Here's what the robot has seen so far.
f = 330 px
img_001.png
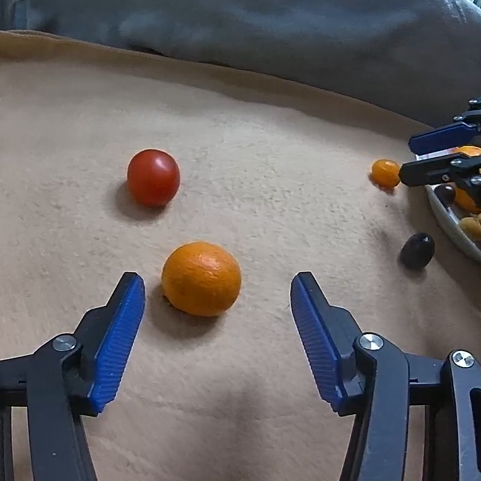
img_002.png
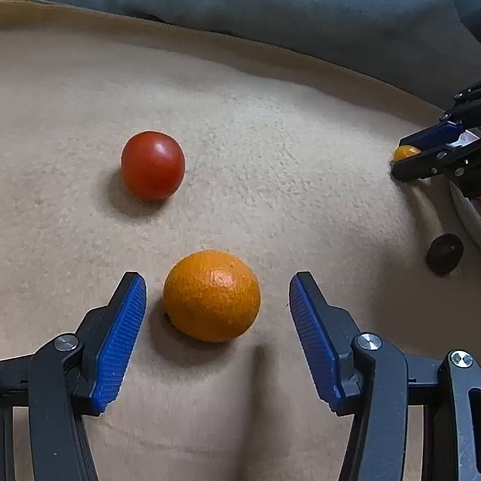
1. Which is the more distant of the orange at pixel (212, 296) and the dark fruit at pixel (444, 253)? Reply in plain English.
I'd go with the dark fruit.
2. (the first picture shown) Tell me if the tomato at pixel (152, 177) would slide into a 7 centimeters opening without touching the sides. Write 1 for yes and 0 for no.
1
